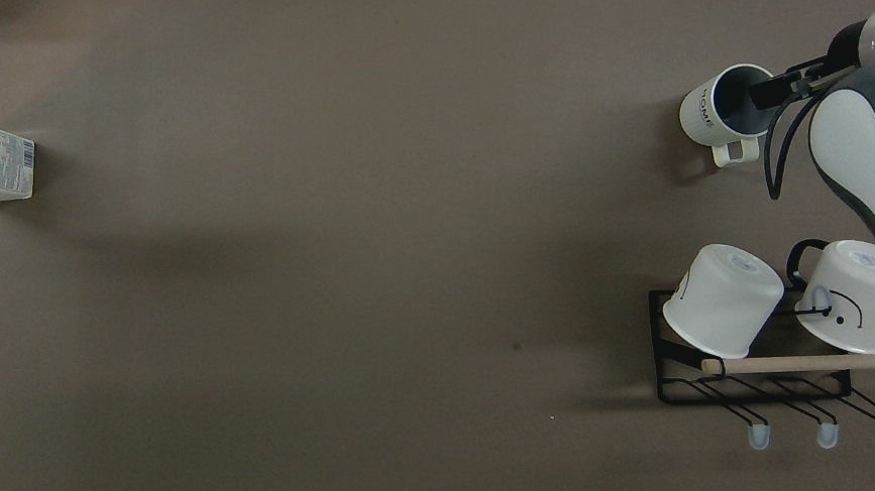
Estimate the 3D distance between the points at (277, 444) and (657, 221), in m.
0.533
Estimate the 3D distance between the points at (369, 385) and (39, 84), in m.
0.559
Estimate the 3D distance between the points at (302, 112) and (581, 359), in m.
0.457
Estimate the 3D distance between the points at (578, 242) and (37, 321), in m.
0.663
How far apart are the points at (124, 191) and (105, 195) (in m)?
0.023
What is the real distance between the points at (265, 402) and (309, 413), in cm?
5.4
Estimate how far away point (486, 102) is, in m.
0.868
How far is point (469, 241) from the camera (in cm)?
84.5
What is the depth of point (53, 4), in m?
0.881
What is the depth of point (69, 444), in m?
0.812
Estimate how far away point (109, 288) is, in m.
0.840
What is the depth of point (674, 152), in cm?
85.4
